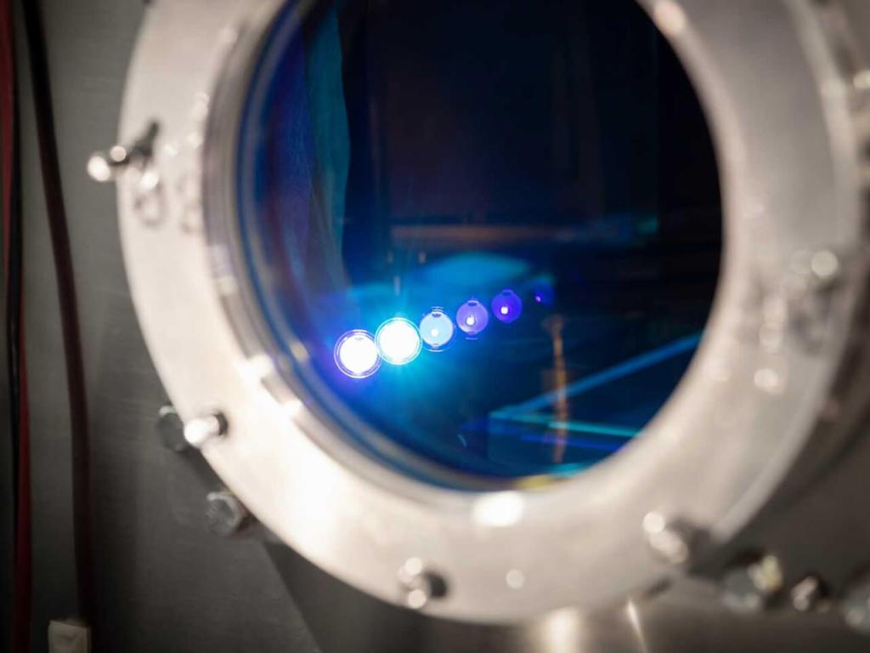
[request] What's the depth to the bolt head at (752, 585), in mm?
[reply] About 409mm from the camera.
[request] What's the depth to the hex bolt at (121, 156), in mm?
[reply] The depth is 465mm.
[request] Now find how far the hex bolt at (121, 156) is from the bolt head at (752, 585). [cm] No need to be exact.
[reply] Estimated: 25cm.
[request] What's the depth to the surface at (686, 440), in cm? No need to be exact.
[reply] 39cm from the camera.
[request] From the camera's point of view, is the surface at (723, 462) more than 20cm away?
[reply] yep
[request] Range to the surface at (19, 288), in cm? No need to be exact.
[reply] It's about 54cm away.
